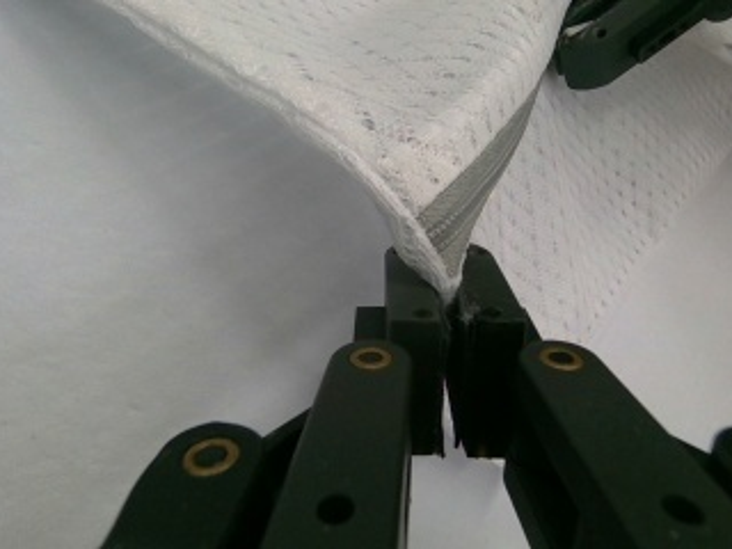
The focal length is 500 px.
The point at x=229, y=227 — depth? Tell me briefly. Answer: The point at x=229, y=227 sits about 117 millimeters away.
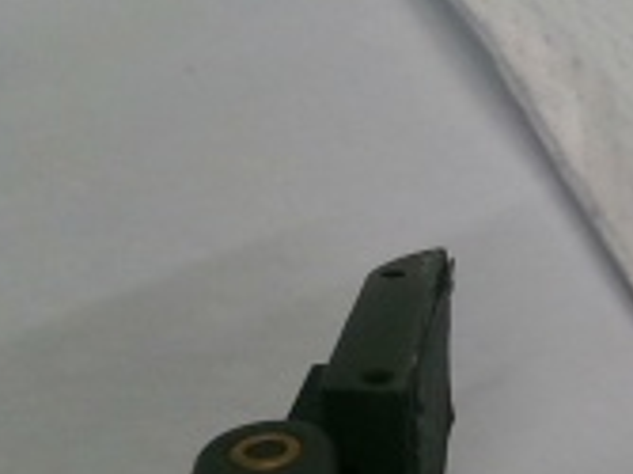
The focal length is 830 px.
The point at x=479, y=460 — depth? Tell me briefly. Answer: The point at x=479, y=460 sits about 135 millimeters away.
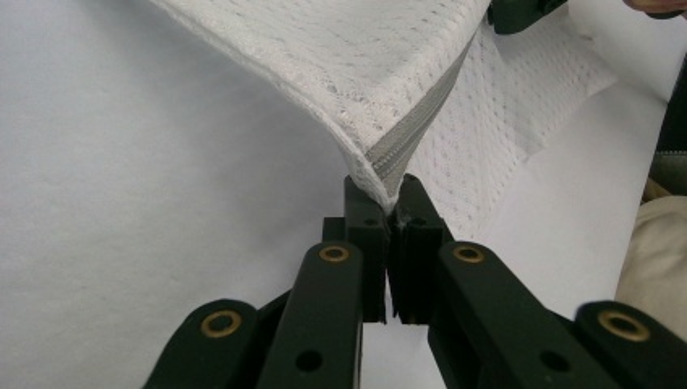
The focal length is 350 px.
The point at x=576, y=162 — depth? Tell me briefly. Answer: The point at x=576, y=162 sits about 210 millimeters away.
